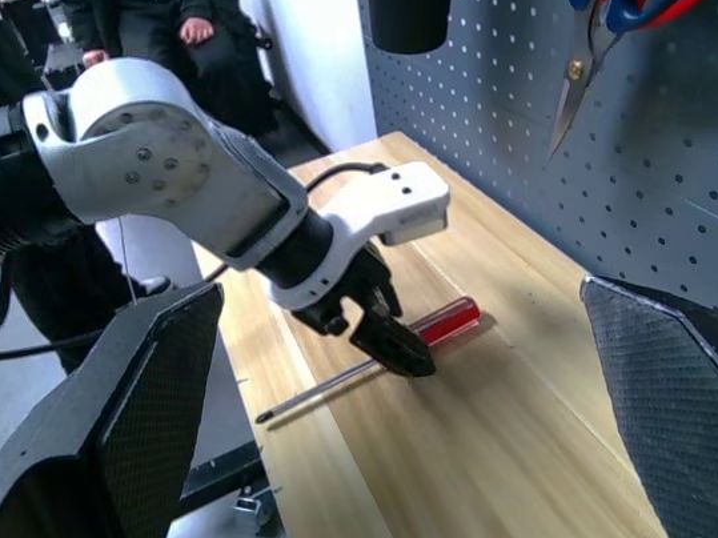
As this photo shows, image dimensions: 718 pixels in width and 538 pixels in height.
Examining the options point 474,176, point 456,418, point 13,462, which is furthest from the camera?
point 474,176

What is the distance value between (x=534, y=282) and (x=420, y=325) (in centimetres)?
10.6

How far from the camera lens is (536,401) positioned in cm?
34.7

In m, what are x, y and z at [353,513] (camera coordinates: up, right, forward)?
(-0.145, -0.004, 0.311)

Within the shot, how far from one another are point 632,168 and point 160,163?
1.029 ft

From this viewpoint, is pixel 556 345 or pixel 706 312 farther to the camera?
pixel 556 345

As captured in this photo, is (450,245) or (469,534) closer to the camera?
(469,534)

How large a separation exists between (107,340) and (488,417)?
308mm

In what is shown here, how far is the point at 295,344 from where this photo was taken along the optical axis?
1.385ft

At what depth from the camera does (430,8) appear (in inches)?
15.40

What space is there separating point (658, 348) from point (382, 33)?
400mm

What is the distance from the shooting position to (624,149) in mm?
367

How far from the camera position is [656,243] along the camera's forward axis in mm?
378

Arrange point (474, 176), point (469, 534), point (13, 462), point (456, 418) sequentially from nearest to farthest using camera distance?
point (13, 462)
point (469, 534)
point (456, 418)
point (474, 176)

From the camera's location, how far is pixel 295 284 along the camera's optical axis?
12.41 inches

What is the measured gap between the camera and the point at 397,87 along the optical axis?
2.233 ft

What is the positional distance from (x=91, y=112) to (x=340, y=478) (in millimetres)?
249

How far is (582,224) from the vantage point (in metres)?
0.446

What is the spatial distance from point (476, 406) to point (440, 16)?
0.294 m

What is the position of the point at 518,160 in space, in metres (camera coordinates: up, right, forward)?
(0.103, 0.150, 0.494)

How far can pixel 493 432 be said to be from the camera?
0.335 m

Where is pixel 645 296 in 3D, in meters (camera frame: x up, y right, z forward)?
(-0.004, 0.046, 0.084)

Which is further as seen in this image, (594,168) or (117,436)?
(594,168)
